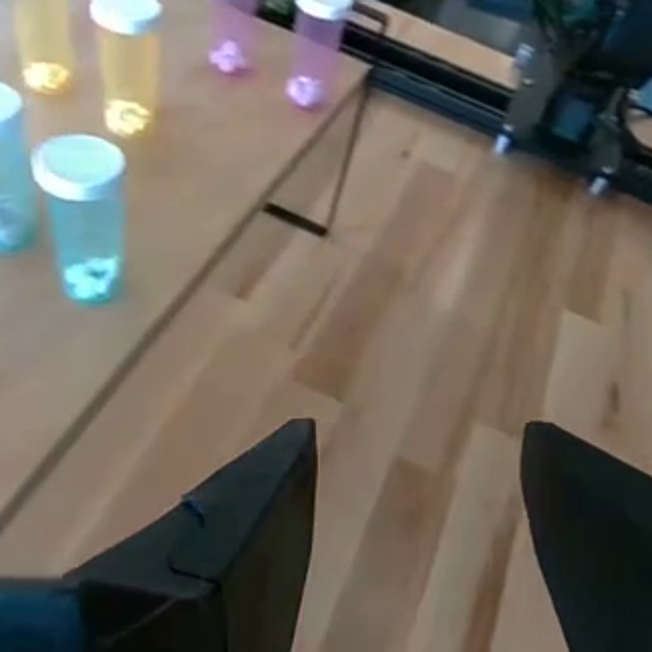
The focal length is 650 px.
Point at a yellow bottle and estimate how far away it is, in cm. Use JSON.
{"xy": [123, 11], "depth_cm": 27.2}
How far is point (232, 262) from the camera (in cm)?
47.5
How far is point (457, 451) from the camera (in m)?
0.423
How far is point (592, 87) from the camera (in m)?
0.603
